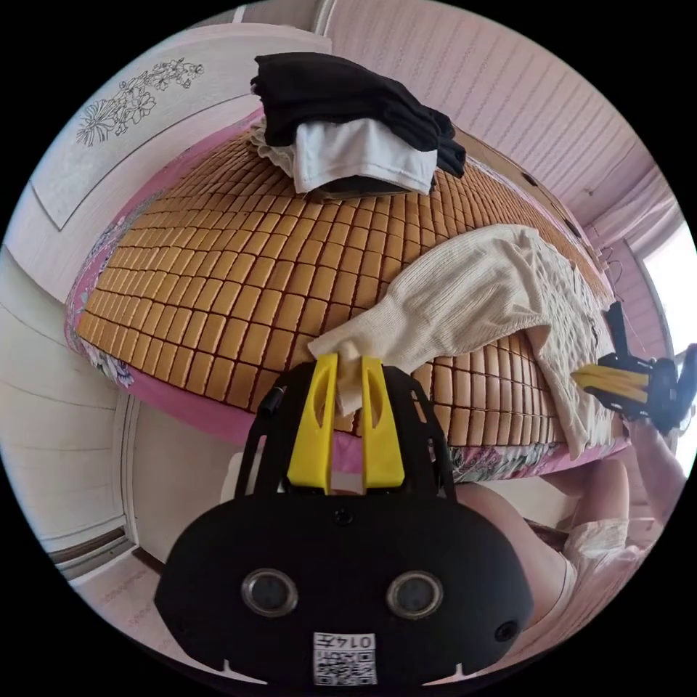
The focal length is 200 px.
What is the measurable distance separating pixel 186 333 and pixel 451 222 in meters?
0.440

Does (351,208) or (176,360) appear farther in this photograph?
(351,208)

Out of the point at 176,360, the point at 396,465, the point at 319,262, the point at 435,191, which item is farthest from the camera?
the point at 435,191

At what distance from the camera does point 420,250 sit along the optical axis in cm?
25.6

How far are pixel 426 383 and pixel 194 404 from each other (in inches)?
9.41

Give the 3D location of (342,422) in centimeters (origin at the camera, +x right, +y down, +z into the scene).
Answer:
(-1.0, 6.3, 18.3)

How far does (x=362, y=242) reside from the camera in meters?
0.244

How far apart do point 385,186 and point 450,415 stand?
0.351 m

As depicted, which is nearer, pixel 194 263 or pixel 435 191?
pixel 194 263

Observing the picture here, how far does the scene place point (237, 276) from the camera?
0.205 meters

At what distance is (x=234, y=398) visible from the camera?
0.567ft

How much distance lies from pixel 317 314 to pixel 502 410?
252 millimetres

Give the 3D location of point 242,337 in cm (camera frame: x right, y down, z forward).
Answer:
(-11.2, -1.8, 18.9)

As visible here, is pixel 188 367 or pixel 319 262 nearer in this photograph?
pixel 188 367

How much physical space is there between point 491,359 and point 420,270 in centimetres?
14.6

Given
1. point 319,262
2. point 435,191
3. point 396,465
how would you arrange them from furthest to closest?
point 435,191 > point 319,262 > point 396,465

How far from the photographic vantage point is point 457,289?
23.5cm

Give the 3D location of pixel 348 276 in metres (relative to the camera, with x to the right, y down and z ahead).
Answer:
(-0.005, -0.090, 0.225)

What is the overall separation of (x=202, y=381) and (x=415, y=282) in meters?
0.259

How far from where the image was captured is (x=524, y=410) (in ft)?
0.712

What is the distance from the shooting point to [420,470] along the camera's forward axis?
6.2 cm

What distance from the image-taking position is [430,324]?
0.215 meters

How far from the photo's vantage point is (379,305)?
21.1cm
